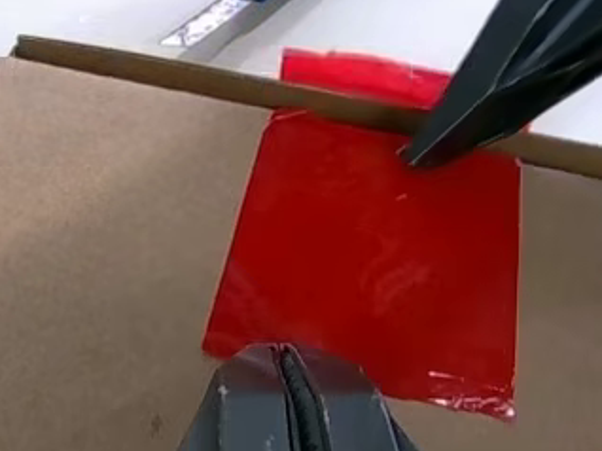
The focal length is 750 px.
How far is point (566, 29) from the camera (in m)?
0.10
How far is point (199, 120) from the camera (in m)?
0.12
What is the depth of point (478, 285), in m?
0.11
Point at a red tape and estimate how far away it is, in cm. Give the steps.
Location: (381, 260)
Opposite edges: (238, 231), (516, 290)
Size in pixels = √((516 − 238)² + (290 − 231)²) = 284 px
True size ≈ 4.3 cm
Depth = focal length × true size ÷ size in pixels = 750 × 4.3 ÷ 284 = 11.4 cm
